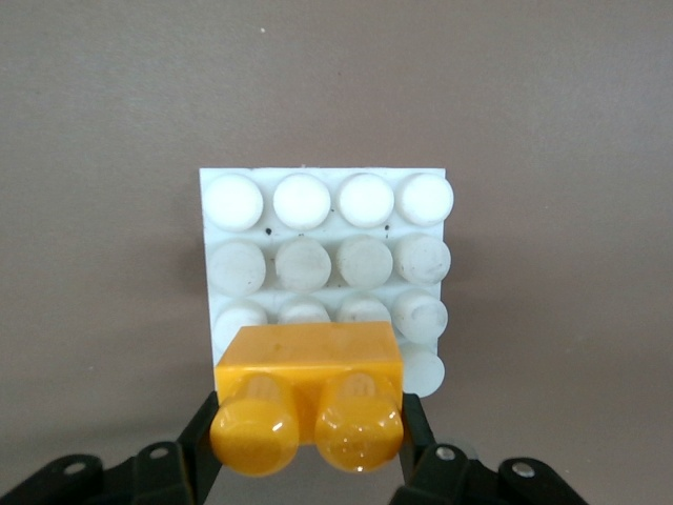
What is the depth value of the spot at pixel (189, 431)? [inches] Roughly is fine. about 5 in
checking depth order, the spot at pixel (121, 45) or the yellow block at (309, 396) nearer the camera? the yellow block at (309, 396)
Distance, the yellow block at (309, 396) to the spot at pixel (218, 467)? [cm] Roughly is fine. about 4 cm
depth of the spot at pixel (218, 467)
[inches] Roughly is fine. about 6 in
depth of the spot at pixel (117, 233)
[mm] about 199 mm
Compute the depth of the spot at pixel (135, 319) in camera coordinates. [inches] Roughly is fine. about 8 in
